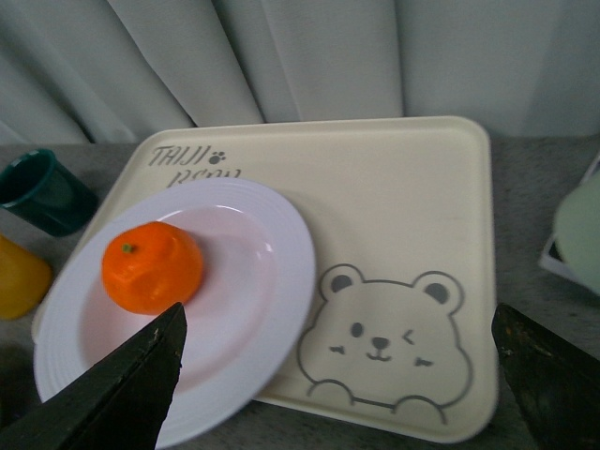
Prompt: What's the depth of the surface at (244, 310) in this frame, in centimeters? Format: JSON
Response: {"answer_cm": 29.7}

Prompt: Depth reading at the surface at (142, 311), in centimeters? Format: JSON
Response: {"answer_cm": 28.3}

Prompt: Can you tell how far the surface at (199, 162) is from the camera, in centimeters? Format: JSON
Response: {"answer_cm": 41.6}

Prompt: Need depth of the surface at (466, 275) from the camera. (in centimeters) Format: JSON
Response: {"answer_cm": 26.6}

